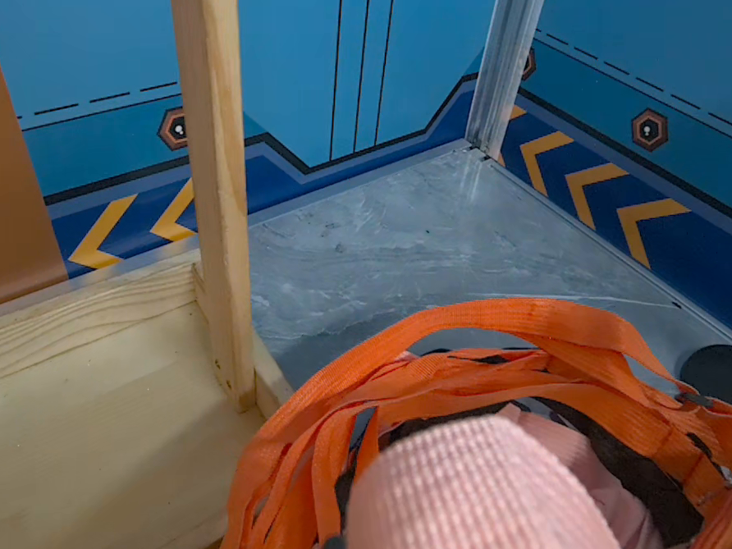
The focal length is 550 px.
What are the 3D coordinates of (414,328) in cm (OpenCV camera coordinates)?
(3.4, 3.6, 40.5)

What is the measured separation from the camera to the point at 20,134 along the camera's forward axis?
45.0cm

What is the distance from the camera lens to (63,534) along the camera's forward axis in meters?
0.370

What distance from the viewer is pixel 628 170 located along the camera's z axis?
691 millimetres

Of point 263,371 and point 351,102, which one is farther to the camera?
point 351,102

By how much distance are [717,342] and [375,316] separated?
1.156ft

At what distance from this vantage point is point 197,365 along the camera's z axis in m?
0.473

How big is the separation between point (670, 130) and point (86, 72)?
61.2 centimetres

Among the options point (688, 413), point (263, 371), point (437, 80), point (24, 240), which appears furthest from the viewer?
point (437, 80)

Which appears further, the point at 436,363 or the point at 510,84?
the point at 510,84

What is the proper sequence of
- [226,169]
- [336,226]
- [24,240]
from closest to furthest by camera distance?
[226,169]
[24,240]
[336,226]

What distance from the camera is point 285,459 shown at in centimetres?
30.3

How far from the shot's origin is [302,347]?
1.665 feet

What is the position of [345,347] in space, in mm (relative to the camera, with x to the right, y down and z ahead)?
(-20, 63, 513)

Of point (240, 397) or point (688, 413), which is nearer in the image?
point (688, 413)

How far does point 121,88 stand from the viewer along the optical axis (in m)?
0.480

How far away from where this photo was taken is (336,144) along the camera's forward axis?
689 millimetres

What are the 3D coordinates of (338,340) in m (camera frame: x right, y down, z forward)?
(-0.027, 0.058, 0.518)

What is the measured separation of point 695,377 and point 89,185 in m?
0.589

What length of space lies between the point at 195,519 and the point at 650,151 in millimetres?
612

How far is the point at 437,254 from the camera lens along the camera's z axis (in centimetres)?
61.7

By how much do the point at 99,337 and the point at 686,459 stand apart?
1.487ft

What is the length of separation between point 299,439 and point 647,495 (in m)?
0.218
